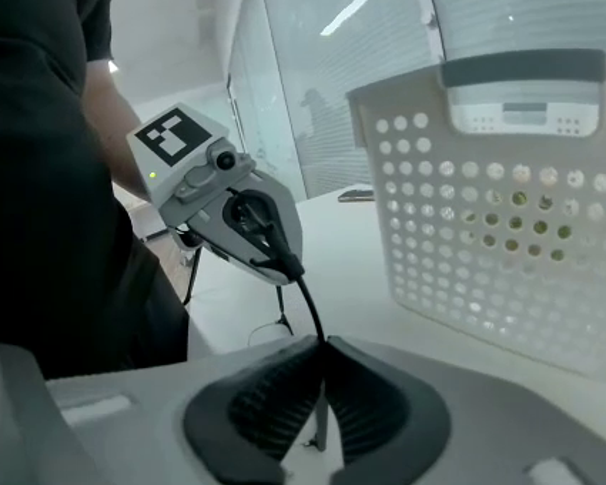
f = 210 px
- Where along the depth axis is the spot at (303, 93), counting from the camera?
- The spot at (303, 93) sits about 100.7 cm away.
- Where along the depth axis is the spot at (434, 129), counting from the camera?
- The spot at (434, 129) sits about 10.8 cm away.
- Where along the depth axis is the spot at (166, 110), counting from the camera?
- The spot at (166, 110) sits about 16.7 cm away.
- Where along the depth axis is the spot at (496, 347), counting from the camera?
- The spot at (496, 347) sits about 13.9 cm away.
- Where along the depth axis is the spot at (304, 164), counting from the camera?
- The spot at (304, 164) sits about 138.6 cm away.
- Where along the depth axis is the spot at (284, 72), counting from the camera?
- The spot at (284, 72) sits about 109.0 cm away.
